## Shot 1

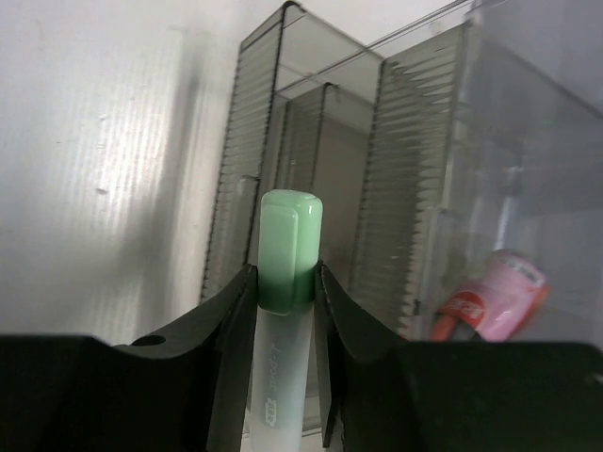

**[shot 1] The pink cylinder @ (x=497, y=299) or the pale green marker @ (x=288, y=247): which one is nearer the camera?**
pale green marker

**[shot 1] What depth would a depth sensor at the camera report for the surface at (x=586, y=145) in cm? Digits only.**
24.2

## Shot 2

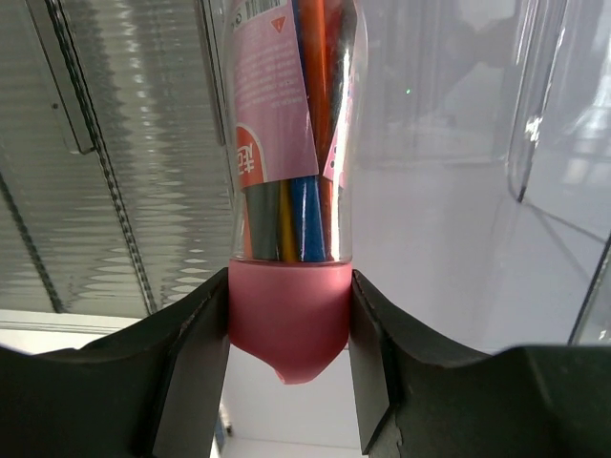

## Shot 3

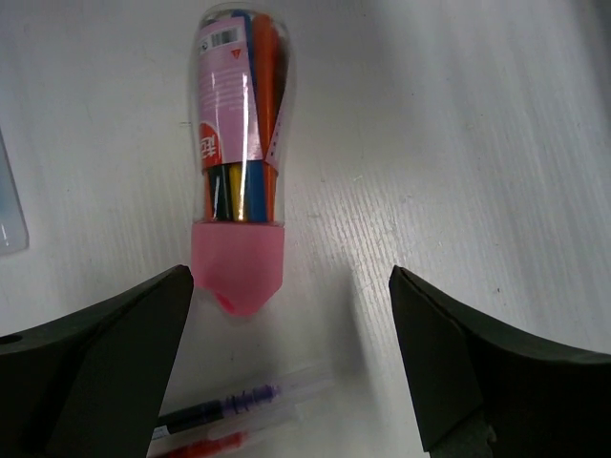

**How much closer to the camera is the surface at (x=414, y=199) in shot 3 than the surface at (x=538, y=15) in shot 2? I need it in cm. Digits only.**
4.5

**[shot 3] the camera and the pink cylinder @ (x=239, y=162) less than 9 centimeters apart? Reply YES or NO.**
NO.

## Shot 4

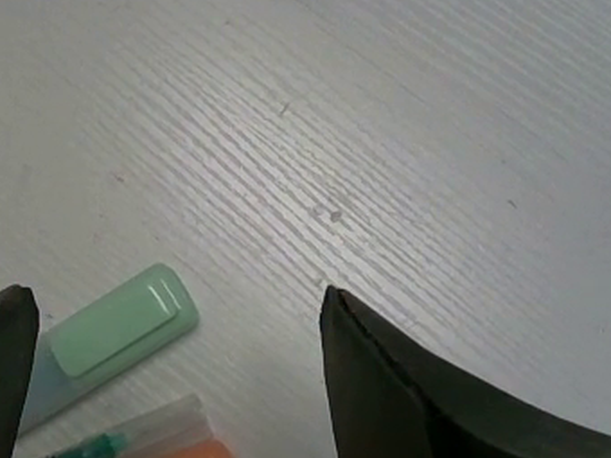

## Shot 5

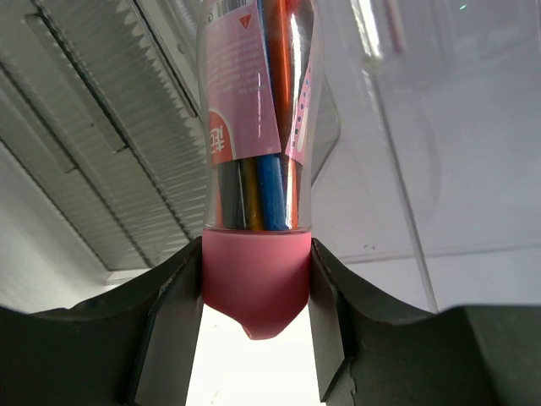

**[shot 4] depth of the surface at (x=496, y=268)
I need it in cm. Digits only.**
23.8

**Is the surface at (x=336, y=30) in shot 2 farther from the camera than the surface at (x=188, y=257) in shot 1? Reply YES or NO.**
NO.

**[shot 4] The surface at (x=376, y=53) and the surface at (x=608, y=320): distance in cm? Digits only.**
11.5

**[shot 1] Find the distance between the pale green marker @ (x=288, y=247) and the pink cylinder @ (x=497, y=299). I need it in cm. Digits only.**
14.6

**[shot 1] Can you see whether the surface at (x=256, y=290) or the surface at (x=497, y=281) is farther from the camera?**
surface at (x=497, y=281)

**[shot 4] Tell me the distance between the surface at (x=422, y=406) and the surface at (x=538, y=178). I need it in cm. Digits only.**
17.1

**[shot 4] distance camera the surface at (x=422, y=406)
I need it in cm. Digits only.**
8.9

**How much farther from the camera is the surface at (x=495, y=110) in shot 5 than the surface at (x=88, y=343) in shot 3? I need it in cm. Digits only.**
20.3

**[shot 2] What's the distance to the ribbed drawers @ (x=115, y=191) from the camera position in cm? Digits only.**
14.7

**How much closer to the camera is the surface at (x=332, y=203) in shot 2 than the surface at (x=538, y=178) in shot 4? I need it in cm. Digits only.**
12.6

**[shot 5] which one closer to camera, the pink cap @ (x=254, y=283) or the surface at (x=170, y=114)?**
pink cap @ (x=254, y=283)

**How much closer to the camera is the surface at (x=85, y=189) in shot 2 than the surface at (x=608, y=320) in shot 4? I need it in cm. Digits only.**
8.9

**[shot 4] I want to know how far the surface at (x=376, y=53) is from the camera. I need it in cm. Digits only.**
25.0

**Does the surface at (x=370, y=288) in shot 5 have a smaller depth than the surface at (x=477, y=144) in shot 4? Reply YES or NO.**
YES.

